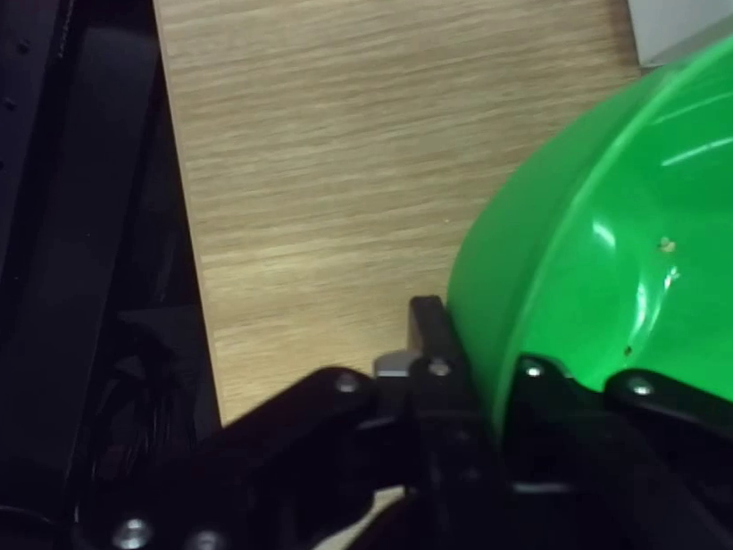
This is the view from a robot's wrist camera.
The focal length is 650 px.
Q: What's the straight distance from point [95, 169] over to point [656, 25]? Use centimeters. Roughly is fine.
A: 23 cm
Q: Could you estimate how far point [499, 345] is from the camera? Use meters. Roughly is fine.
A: 0.12 m
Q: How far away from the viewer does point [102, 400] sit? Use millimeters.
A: 286 mm
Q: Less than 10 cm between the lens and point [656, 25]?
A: no
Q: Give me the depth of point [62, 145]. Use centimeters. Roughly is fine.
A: 27 cm
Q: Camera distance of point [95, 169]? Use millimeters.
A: 275 mm
